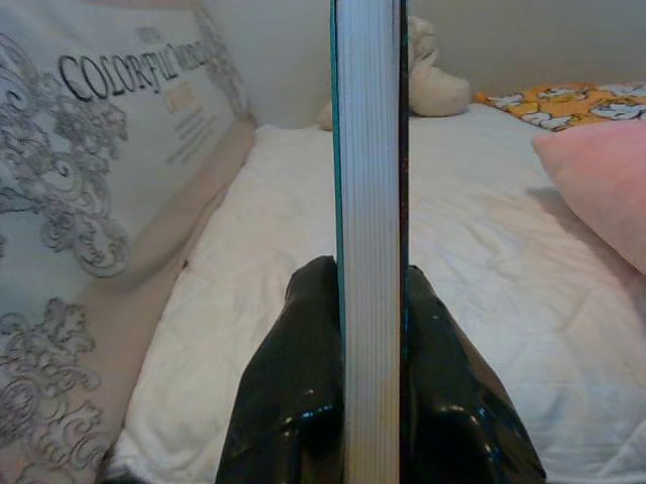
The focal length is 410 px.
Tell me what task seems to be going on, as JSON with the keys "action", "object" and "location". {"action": "holding upright", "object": "book", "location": "above a bed"}
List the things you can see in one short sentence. A book held in black gripper fingers, a bed with a white cover, a pink pillow, beige fabric with a scroll pattern, a pale plush-like object and an orange patterned cloth.
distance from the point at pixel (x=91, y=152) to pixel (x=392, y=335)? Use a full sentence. The Euclidean distance from the point at pixel (x=91, y=152) to pixel (x=392, y=335) measures 54.5 centimeters.
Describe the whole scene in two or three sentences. A gripper with shiny black fingers holds a book upright, with its page edges facing the camera. Behind it is a bed with a white cover, with a pink pillow and an orange patterned cloth on the right. Beige fabric with dark scrollwork and printed lettering stands on the left, and a pale, soft-looking object sits at the back.
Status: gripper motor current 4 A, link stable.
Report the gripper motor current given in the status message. 4 A
